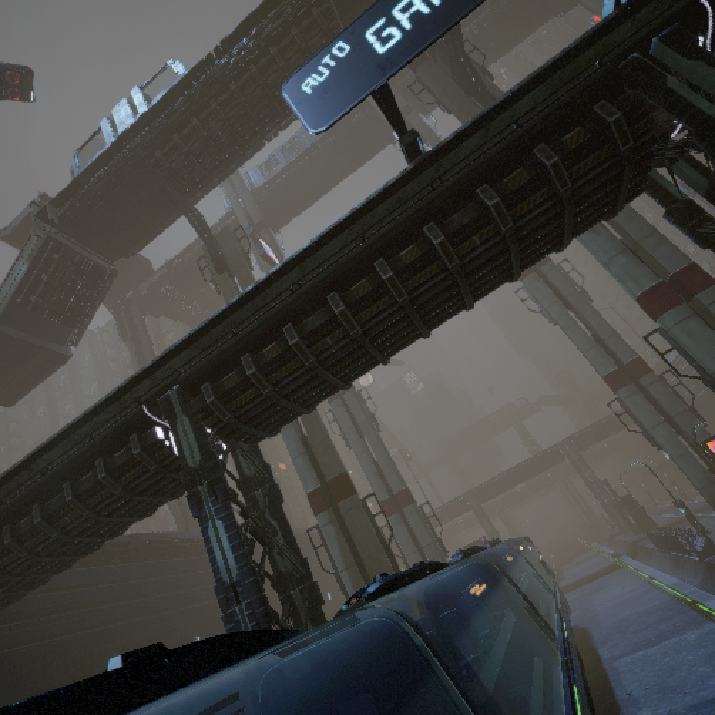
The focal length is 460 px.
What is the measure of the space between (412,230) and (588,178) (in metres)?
3.78

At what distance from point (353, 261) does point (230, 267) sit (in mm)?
17925

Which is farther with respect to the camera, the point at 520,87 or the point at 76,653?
the point at 76,653

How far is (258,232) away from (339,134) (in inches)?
544

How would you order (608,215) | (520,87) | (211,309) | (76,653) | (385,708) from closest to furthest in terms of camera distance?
(385,708) < (520,87) < (608,215) < (76,653) < (211,309)

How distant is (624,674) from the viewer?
1782 centimetres

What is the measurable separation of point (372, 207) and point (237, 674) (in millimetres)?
27034

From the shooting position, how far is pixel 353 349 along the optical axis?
38.2ft

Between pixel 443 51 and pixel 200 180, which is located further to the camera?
pixel 200 180

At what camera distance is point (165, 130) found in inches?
935

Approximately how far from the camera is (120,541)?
23761 mm

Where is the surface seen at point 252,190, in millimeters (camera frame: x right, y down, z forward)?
(-10611, -16563, 45522)

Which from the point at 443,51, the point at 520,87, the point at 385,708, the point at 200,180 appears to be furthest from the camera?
the point at 200,180

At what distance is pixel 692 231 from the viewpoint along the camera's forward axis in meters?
11.6

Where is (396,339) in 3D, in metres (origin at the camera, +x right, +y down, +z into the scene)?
(0.98, -0.44, 12.19)

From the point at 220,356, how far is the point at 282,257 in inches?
1161

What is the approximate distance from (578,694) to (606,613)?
2181 centimetres

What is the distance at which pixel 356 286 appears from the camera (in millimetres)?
10875

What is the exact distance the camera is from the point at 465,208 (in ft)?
34.4

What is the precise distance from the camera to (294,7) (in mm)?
22550

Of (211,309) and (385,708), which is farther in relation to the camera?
(211,309)

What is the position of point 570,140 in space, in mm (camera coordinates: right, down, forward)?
(4349, -4471, 10105)

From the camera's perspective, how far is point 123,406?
12193 millimetres
